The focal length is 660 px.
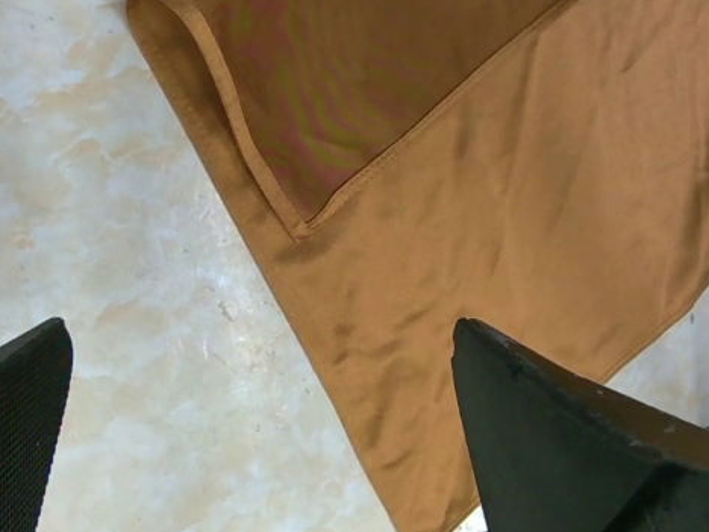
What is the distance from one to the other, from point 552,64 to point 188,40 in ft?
0.71

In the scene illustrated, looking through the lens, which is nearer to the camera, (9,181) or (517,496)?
(517,496)

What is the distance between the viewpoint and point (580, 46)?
0.40 m

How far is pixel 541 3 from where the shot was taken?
14.81 inches

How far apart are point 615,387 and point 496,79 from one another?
0.22m

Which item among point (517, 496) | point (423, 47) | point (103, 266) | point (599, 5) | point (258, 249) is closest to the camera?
point (517, 496)

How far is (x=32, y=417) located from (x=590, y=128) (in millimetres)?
370

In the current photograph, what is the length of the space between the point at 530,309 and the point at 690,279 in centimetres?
14.4

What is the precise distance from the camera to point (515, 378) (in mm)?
118

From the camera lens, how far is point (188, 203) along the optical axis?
0.918 ft

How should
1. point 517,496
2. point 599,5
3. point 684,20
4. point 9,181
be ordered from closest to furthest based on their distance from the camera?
point 517,496 → point 9,181 → point 599,5 → point 684,20

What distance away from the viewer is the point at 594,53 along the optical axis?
0.40 meters

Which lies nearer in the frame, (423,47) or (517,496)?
(517,496)

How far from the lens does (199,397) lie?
11.55 inches

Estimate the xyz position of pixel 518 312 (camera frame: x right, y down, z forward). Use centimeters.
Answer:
(9.3, 2.7, 39.5)

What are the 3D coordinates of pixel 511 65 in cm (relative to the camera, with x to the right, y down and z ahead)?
(8.4, -11.0, 37.0)

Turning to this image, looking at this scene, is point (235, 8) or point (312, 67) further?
point (312, 67)

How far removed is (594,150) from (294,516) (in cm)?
27.3

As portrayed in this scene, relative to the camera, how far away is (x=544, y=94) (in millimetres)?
386

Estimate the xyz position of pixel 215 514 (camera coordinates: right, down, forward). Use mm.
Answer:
(-66, 117, 305)

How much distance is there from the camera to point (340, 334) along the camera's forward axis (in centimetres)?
32.9

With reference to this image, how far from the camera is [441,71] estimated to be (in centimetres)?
34.5

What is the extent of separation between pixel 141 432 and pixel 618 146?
1.073ft
